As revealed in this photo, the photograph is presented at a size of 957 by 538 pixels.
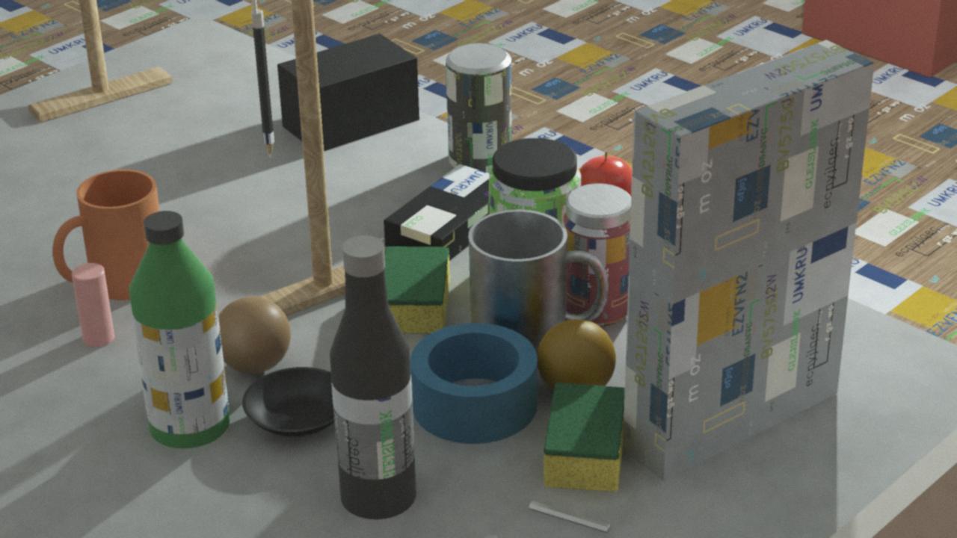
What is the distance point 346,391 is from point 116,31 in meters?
2.57

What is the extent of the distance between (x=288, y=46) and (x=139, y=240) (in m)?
2.08

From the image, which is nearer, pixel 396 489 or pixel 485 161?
pixel 396 489

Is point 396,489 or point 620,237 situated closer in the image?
point 396,489

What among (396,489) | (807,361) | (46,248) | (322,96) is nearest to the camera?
(396,489)

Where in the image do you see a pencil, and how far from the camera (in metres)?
[263,80], 1.620 metres

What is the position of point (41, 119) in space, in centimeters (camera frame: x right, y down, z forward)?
(-47.7, -16.4, 194.9)

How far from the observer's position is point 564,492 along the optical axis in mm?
1408

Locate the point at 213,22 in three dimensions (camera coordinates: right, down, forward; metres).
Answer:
(-0.321, -0.300, 2.166)

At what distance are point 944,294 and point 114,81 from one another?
144.6cm

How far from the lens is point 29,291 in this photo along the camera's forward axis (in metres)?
1.67

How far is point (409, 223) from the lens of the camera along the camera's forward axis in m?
1.70

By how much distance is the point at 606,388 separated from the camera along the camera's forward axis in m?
1.46

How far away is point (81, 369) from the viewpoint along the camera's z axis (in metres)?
1.56

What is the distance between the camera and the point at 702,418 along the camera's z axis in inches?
55.54

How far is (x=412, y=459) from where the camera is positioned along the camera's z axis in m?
1.38

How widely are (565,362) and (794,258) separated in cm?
21.0

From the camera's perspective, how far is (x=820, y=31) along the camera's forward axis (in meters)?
3.63
